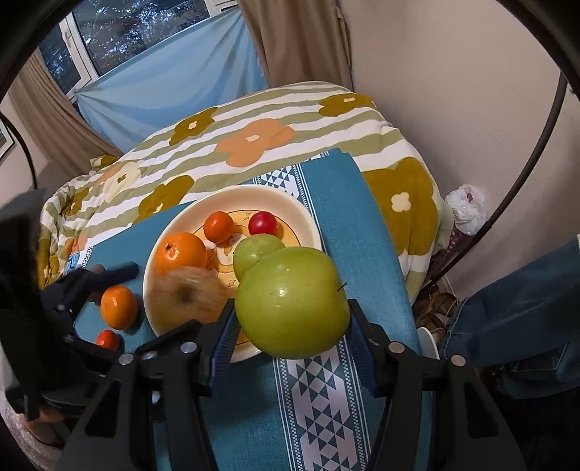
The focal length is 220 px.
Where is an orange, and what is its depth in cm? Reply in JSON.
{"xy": [182, 249], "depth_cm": 20.1}
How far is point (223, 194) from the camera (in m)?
0.260
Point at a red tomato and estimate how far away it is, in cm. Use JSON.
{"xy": [262, 223], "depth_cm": 22.4}
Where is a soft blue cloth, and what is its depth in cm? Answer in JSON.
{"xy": [208, 64], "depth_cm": 94.8}
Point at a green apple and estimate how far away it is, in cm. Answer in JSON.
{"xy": [293, 311], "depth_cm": 8.0}
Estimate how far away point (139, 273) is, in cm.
26.7
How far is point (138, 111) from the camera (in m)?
1.026
